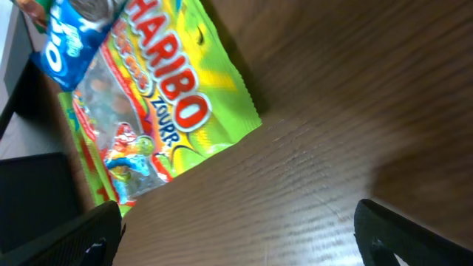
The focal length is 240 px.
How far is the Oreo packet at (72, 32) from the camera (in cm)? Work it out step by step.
True size ≈ 4.3 cm
Endpoints: (49, 19), (97, 47)
Apparent size = √((97 - 49)² + (47 - 19)²) = 56 px
Distance = focal length × true size / apparent size = 240 × 4.3 / 56 = 18.4 cm
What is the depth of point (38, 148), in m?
0.39
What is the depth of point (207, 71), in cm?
13.8
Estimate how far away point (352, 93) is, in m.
0.10
